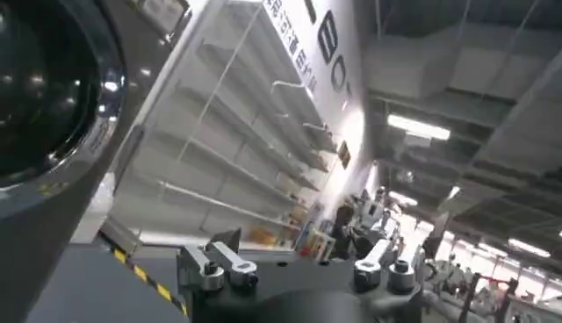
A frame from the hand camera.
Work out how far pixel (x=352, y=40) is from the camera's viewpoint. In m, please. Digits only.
4.36
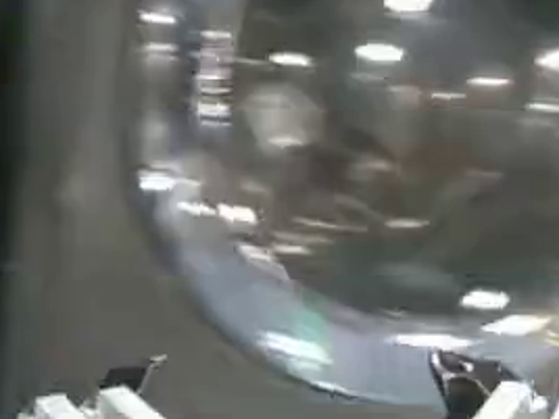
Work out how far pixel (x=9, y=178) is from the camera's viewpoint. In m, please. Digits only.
0.61
